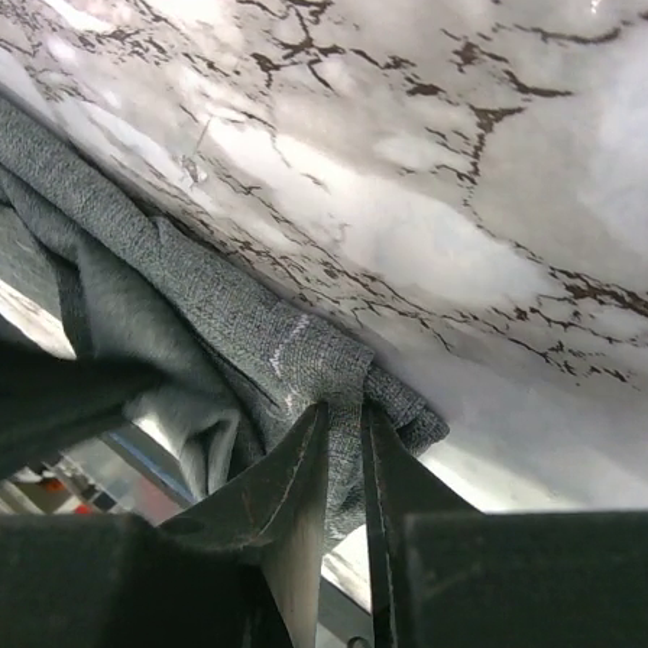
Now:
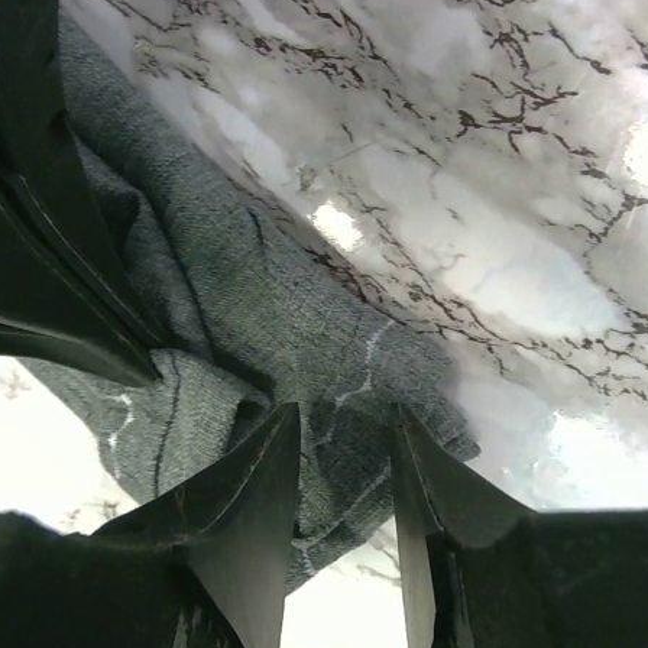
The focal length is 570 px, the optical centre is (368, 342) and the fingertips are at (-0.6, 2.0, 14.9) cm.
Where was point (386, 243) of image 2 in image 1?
[280, 222]
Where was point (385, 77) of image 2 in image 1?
[177, 39]
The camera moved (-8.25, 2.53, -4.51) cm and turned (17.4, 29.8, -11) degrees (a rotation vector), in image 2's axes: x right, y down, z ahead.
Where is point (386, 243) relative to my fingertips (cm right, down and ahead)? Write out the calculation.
Match in image 1: (280, 222)
Lens distortion: small
Corrected for the turn = (280, 222) rotated by (-17.4, -29.8, 11) degrees = (-64, 341)
Parallax in x = -64 - 386 = -450 px
Pixels from centre = -64 - 368 = -432 px
Depth = (focal length * move right - pixels from centre * move ahead) / parallax = (570 * (-8.25) - (-432) * (-4.51)) / (-450) = (-4702.5 - 1948.32) / (-450) = -6650.82 / (-450) = 14.8 cm
Right of the camera = (x - centre x) * depth / focal length = (386 - 368) * 14.8 / 570 = 0.5 cm
Down from the camera = (y - centre y) * depth / focal length = (243 - 342) * 14.8 / 570 = -2.6 cm
Offset = (right, down, depth) - fingertips = (0.5, -2.6, 14.8) - (-0.6, 2.0, 14.9) = (1.1, -4.6, -0.1) cm
Would the fingertips close on that exact spot? no
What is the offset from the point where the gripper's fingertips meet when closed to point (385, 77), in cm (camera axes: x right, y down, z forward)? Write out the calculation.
Match in image 1: (177, 39)
Lens distortion: small
Corrected for the turn = (177, 39) rotated by (-17.4, -29.8, 11) degrees = (-133, 108)
Parallax in x = -133 - 385 = -518 px
Pixels from centre = -133 - 368 = -501 px
Depth = (focal length * move right - pixels from centre * move ahead) / parallax = (570 * (-8.25) - (-501) * (-4.51)) / (-518) = (-4702.5 - 2259.51) / (-518) = -6962.01 / (-518) = 13.4 cm
Right of the camera = (x - centre x) * depth / focal length = (385 - 368) * 13.4 / 570 = 0.4 cm
Down from the camera = (y - centre y) * depth / focal length = (77 - 342) * 13.4 / 570 = -6.2 cm
Offset = (right, down, depth) - fingertips = (0.4, -6.2, 13.4) - (-0.6, 2.0, 14.9) = (1.0, -8.2, -1.5) cm
Would the fingertips close on that exact spot? no
